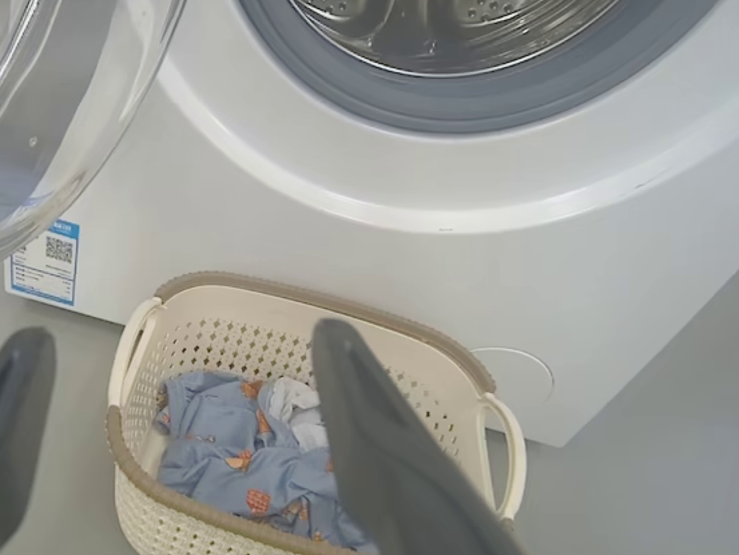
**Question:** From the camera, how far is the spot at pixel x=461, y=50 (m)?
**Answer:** about 0.470 m

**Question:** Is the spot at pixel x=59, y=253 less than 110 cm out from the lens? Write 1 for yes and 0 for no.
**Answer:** 1

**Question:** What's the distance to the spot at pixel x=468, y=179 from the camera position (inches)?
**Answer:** about 20.4 in

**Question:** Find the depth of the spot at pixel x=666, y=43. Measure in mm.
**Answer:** about 452 mm

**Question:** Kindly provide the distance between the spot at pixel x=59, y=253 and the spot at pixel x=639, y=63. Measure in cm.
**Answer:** about 46.2 cm

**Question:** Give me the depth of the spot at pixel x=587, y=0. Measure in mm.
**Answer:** about 448 mm

